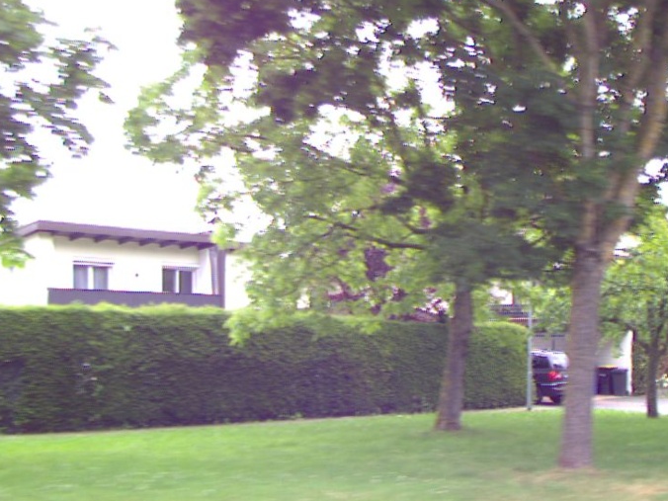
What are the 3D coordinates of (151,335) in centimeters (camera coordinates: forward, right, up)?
(2154, -408, -183)

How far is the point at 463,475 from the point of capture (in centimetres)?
963

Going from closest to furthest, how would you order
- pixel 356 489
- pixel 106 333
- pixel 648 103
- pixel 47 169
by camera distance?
1. pixel 356 489
2. pixel 648 103
3. pixel 47 169
4. pixel 106 333

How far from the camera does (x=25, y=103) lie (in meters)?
12.2

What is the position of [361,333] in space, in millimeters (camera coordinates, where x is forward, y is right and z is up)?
(25715, 713, -2131)

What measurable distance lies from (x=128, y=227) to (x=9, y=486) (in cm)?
2836

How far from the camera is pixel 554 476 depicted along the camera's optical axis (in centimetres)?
915

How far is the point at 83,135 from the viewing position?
39.3 feet

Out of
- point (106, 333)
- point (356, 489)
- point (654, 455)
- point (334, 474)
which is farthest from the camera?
point (106, 333)

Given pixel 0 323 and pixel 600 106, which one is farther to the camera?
pixel 0 323

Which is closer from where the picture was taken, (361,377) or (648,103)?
(648,103)

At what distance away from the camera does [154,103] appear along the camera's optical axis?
14859 millimetres

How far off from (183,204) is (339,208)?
4457mm

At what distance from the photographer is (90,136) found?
12234 millimetres

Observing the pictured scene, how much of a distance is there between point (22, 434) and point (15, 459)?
566 cm

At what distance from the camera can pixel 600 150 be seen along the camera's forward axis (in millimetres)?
10240

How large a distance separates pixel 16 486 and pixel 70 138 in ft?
15.4

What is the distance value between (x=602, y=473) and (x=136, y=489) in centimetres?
439

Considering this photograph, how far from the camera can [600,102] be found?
1080 cm

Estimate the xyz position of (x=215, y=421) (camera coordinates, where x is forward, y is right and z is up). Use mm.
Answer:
(20308, -2499, -3475)

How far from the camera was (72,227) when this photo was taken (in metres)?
35.7

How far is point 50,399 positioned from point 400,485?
12.9 metres

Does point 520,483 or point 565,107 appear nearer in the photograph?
point 520,483
